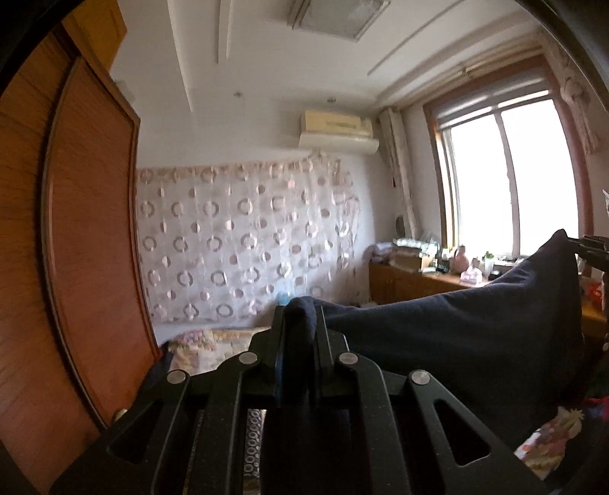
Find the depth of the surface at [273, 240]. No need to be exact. about 84 in
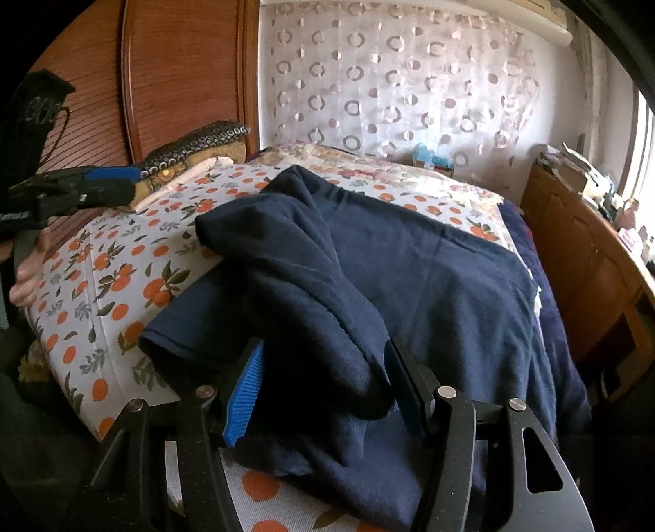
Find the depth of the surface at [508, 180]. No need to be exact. about 64 in
